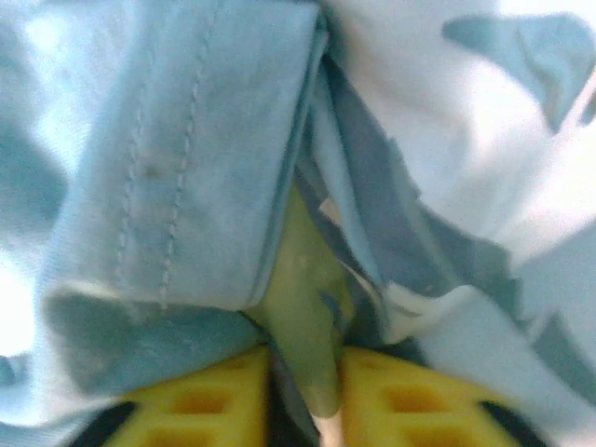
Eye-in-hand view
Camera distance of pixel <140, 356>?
About 6.7 cm
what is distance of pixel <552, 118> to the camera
About 7.1 cm
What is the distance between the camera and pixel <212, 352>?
About 7.2 cm
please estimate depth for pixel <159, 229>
About 6.2 cm
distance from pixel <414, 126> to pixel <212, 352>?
About 6.4 cm
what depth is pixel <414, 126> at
About 8.1 cm
